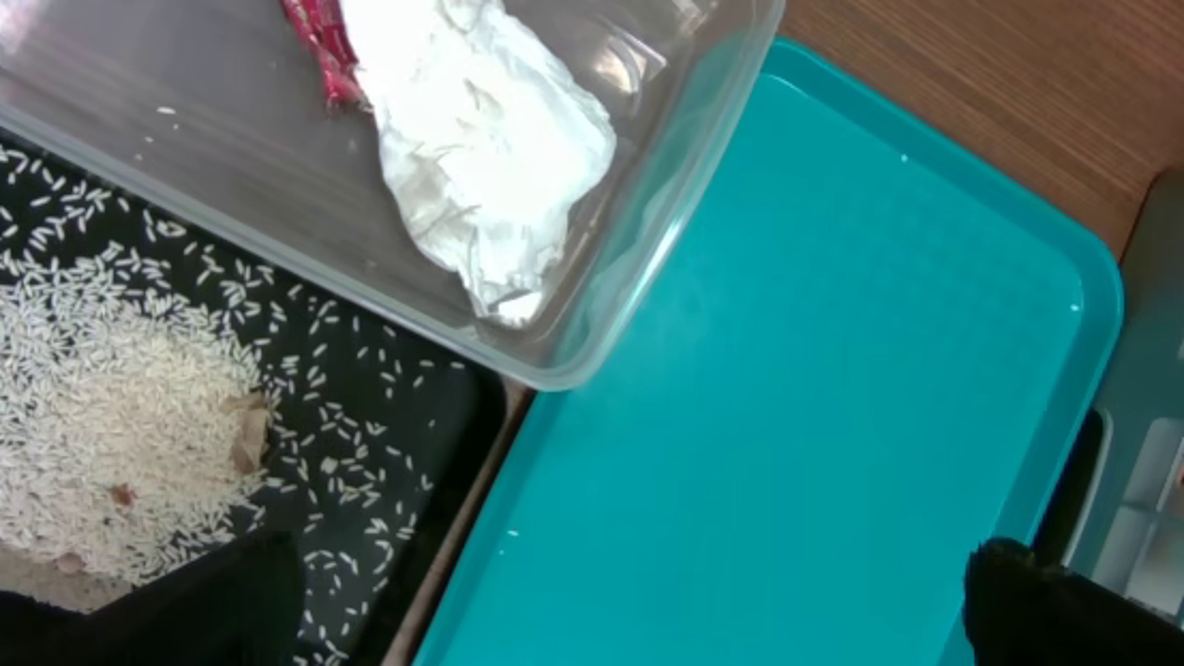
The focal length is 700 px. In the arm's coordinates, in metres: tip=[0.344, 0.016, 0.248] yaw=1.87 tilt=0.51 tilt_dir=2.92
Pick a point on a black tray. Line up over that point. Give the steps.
Black tray: pixel (444, 414)
Spot straight below the gripper: (497, 376)
Offset right in the image: about -0.026 m
Offset up in the image: about -0.018 m
Image right, in the arm's axes = (cos(yaw), sin(yaw)) = (cos(1.87), sin(1.87)) = (-0.295, 0.956)
Image up, in the arm's axes = (-sin(yaw), cos(yaw)) = (-0.956, -0.295)
Move = offset right * image right + offset up * image up = -0.026 * (-0.295, 0.956) + (-0.018) * (-0.956, -0.295) = (0.025, -0.020) m
Target = tip + move = (0.344, 0.016) + (0.025, -0.020) = (0.369, -0.004) m
Length of the move = sqrt(0.025^2 + (-0.020)^2) = 0.032 m
Already lined up (within 0.02 m)? 0.032 >= 0.02, so no
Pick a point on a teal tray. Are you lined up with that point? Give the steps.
Teal tray: pixel (752, 495)
Spot straight below the gripper: (497, 376)
Offset right in the image: about 0.136 m
Offset up in the image: about -0.067 m
Image right, in the arm's axes = (cos(yaw), sin(yaw)) = (cos(1.87), sin(1.87)) = (-0.295, 0.956)
Image up, in the arm's axes = (-sin(yaw), cos(yaw)) = (-0.956, -0.295)
Move = offset right * image right + offset up * image up = 0.136 * (-0.295, 0.956) + (-0.067) * (-0.956, -0.295) = (0.024, 0.150) m
Target = tip + move = (0.344, 0.016) + (0.024, 0.150) = (0.368, 0.166) m
Length of the move = sqrt(0.024^2 + 0.150^2) = 0.152 m
Lined up (within 0.02 m)? 0.152 >= 0.02, so no
